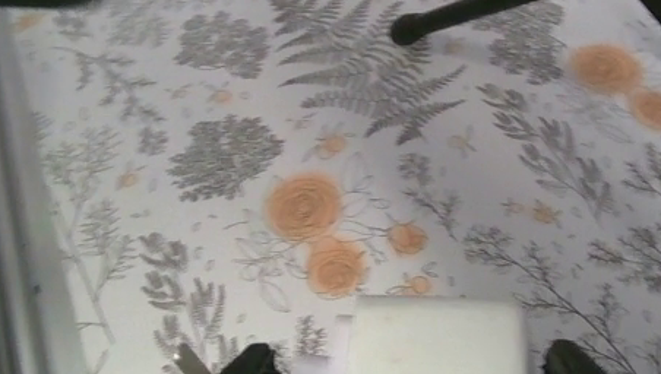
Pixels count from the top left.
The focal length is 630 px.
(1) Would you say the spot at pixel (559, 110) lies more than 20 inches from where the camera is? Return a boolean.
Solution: False
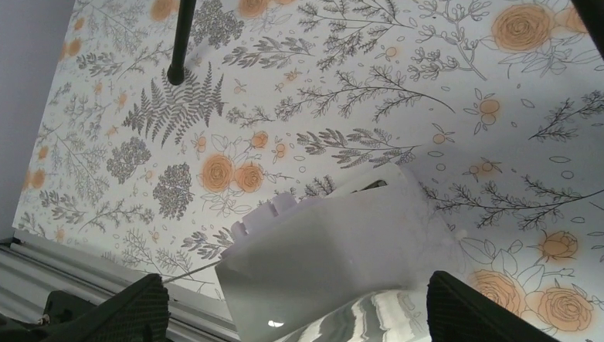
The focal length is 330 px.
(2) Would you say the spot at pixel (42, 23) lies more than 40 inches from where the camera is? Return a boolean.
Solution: False
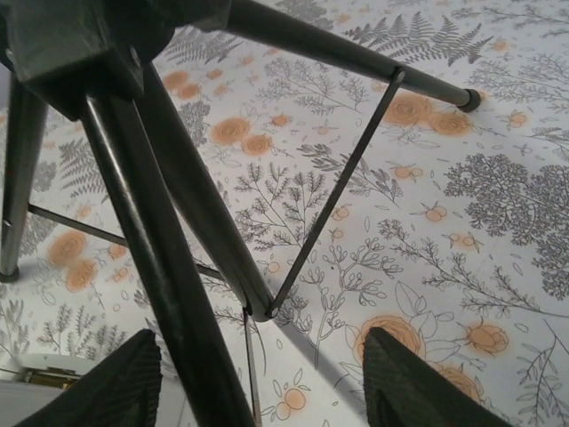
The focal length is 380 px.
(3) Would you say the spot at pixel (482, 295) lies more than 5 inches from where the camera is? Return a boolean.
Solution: True
